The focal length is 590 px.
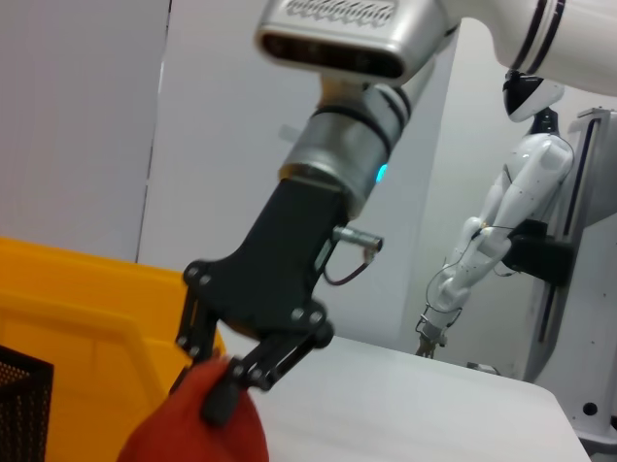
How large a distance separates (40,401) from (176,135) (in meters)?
0.62

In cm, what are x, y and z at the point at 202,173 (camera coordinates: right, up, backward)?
(-15.6, 8.5, -87.0)

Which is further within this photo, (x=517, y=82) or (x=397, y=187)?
(x=517, y=82)

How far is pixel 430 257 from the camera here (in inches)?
101.41

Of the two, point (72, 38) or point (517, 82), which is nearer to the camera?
point (72, 38)

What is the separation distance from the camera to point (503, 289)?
8.315ft

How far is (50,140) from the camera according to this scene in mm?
646

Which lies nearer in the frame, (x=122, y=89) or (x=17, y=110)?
(x=17, y=110)

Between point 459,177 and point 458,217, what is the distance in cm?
17.3

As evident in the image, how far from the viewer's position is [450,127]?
249.8cm

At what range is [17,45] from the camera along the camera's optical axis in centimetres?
56.6

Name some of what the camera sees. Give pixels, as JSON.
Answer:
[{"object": "orange", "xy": [195, 436]}]

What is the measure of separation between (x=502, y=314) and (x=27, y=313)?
94.86 inches

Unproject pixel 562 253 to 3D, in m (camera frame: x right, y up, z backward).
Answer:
(0.803, -0.073, -1.901)

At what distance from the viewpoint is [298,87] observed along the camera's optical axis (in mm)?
833

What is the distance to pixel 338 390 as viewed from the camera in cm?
62.2

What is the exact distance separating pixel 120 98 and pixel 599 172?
1.57 metres

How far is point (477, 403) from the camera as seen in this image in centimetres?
65.7
